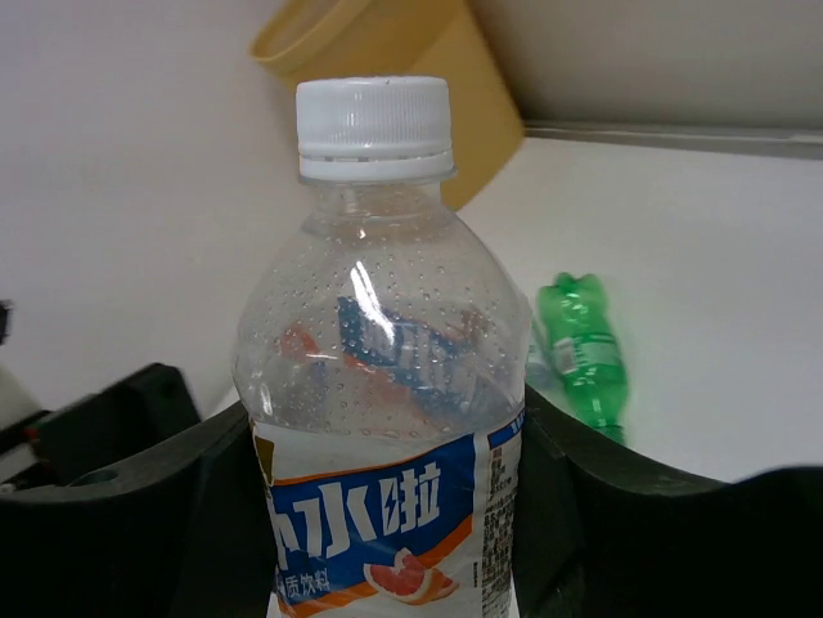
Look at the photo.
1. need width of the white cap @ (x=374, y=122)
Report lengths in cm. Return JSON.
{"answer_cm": 1.9}
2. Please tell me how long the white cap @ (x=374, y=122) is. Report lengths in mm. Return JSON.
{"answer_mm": 30}
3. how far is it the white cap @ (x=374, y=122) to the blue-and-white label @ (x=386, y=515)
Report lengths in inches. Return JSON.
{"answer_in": 2.8}
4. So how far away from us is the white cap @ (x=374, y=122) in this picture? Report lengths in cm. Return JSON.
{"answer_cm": 9.1}
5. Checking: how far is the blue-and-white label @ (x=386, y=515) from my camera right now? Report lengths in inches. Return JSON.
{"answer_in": 3.5}
